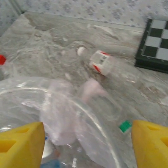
1. How far left or right should I steer the arm to line up with the green cap at (124, 126) in meters? Return JSON. Positive means right.
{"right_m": 0.089}
2. Estimate how far from the lens the green cap at (124, 126) is. In meters, please. Return JSON.
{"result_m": 0.383}
